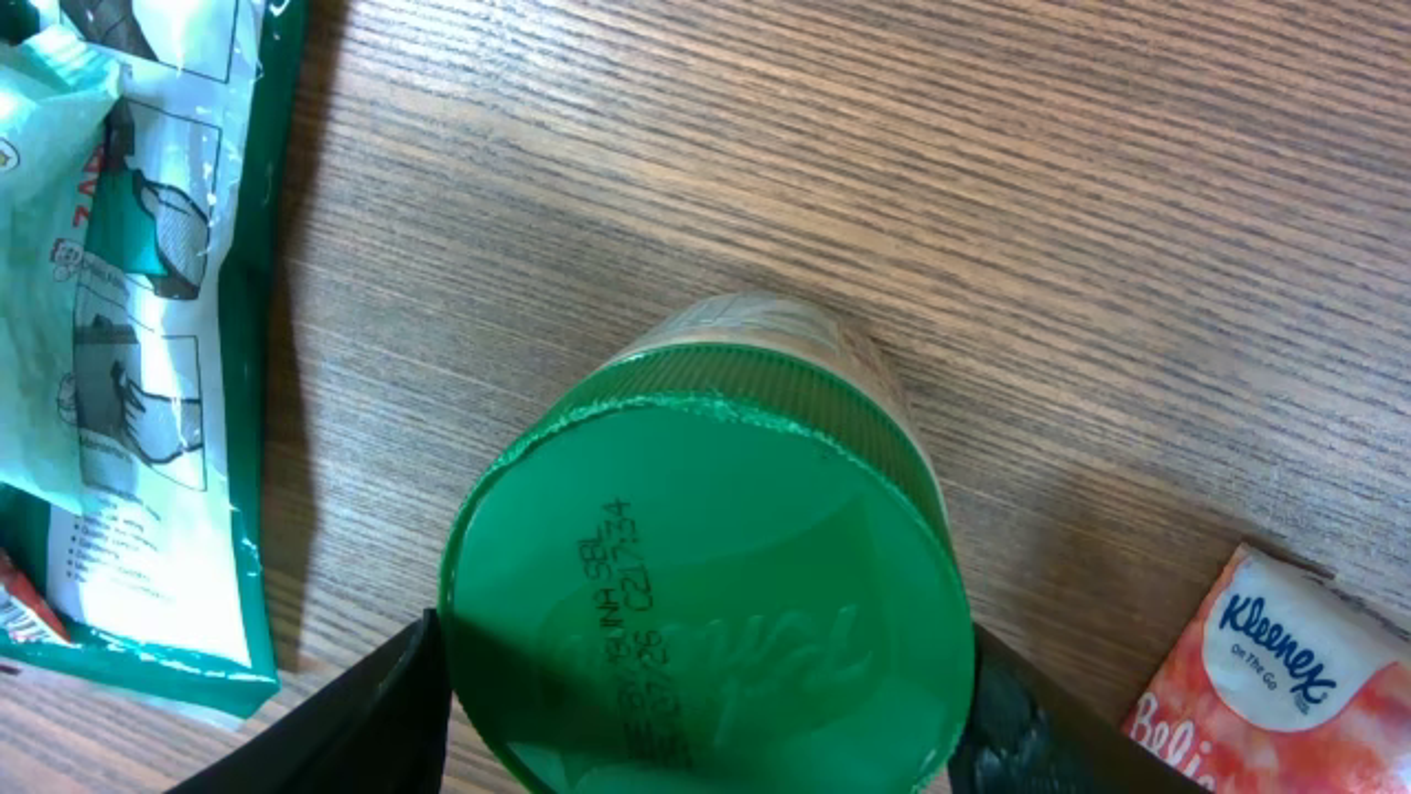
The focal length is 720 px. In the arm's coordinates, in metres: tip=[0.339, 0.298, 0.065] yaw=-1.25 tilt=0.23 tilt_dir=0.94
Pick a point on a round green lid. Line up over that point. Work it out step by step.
Round green lid: at (660, 530)
Where the gripper would land: (697, 657)
Gap right in the picture ≈ -0.003 m
Gap up in the picture ≈ 0.023 m
Picture right, in the arm's axes = (cos(yaw), sin(yaw)) = (cos(-1.25), sin(-1.25)) = (0.315, -0.949)
Picture up, in the arm's axes = (-sin(yaw), cos(yaw)) = (0.949, 0.315)
Move = gap right · picture right + gap up · picture up = -0.003 · (0.315, -0.949) + 0.023 · (0.949, 0.315) = (0.021, 0.010) m
Goal = tip + move = (0.339, 0.298) + (0.021, 0.010) = (0.360, 0.308) m
Distance to move = √(0.021² + 0.010²) = 0.023 m
Lined up before moving (within 0.02 m)? 0.023 ≥ 0.02, so no
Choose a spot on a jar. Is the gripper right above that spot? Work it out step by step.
Jar: at (706, 596)
Where the gripper would land: (697, 657)
Gap right in the picture ≈ 0.002 m
Gap up in the picture ≈ 0.015 m
Picture right, in the arm's axes = (cos(yaw), sin(yaw)) = (cos(-1.25), sin(-1.25)) = (0.315, -0.949)
Picture up, in the arm's axes = (-sin(yaw), cos(yaw)) = (0.949, 0.315)
Move = gap right · picture right + gap up · picture up = 0.002 · (0.315, -0.949) + 0.015 · (0.949, 0.315) = (0.015, 0.003) m
Goal = tip + move = (0.339, 0.298) + (0.015, 0.003) = (0.354, 0.301) m
Distance to move = √(0.015² + 0.003²) = 0.015 m
Lined up (within 0.02 m)? 0.015 < 0.02, so yes
